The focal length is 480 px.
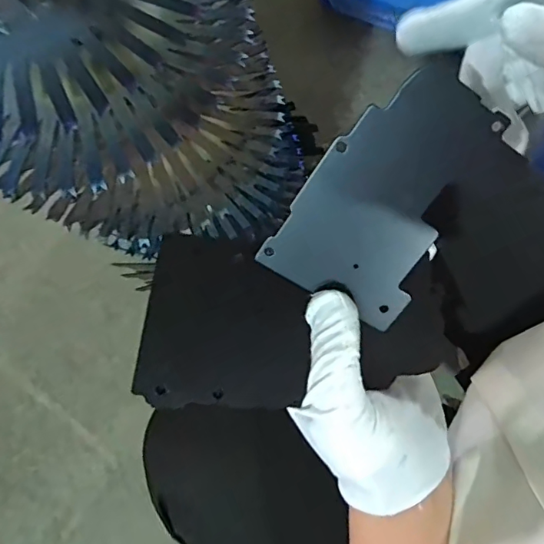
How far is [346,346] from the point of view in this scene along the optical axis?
0.21m

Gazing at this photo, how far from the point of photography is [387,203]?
0.639 ft

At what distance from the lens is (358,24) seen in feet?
2.59

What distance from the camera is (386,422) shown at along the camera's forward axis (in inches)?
8.41

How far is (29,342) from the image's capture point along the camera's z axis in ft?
2.93

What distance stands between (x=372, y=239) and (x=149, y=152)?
0.31 m

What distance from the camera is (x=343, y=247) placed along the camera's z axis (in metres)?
0.21

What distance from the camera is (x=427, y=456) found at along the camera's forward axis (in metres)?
0.23

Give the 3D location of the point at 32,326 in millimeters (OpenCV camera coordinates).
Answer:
(-365, 77, 904)

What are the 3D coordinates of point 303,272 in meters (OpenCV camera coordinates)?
(0.017, -0.001, 0.216)

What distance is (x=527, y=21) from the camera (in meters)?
0.14

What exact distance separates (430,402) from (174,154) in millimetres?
326

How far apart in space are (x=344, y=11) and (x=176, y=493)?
755 millimetres

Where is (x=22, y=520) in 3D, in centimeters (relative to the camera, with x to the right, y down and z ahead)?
(-33.0, 34.2, 82.9)

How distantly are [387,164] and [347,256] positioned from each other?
4.5 centimetres

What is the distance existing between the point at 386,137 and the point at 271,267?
7.5 cm

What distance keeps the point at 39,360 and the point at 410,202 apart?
2.693 feet

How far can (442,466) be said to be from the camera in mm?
239
